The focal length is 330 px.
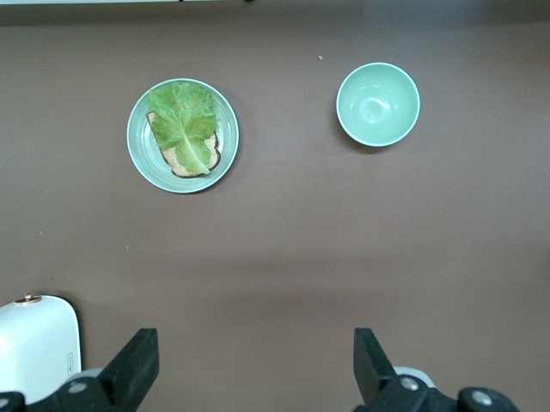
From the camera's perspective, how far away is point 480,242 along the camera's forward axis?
59.4 centimetres

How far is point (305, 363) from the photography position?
61.8 centimetres

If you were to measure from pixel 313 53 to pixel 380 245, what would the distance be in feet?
1.197

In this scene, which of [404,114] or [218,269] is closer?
[404,114]

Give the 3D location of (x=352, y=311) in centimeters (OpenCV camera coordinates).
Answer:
(13.7, 18.6, 60.9)

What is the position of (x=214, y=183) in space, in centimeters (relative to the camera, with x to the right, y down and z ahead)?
(-11.6, -4.9, 60.8)

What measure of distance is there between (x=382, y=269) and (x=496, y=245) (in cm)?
20.6

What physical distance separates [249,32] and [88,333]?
63.9 centimetres

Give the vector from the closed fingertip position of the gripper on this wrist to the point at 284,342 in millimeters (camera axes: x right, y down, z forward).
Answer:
(24, 185, 453)

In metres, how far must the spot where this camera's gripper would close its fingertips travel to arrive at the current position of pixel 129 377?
0.061

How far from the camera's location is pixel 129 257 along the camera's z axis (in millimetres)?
622

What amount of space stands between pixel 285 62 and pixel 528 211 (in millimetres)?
509

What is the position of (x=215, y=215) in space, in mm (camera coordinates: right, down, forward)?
(-114, 11, 611)

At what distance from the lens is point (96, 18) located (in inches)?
23.72

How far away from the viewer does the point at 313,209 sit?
60.3cm

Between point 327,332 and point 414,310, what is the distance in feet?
0.536

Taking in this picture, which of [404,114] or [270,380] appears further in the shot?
[270,380]

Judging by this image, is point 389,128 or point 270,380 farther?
point 270,380

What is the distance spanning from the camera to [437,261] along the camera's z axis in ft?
1.964

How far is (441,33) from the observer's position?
1.898 feet

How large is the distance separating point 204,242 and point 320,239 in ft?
0.698

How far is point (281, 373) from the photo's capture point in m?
0.621

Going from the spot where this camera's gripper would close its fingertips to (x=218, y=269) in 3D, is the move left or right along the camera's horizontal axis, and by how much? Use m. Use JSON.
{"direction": "left", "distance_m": 0.099}

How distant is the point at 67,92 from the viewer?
2.003 ft

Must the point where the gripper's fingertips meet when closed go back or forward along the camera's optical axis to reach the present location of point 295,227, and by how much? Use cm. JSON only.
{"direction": "forward", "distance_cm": 44.2}
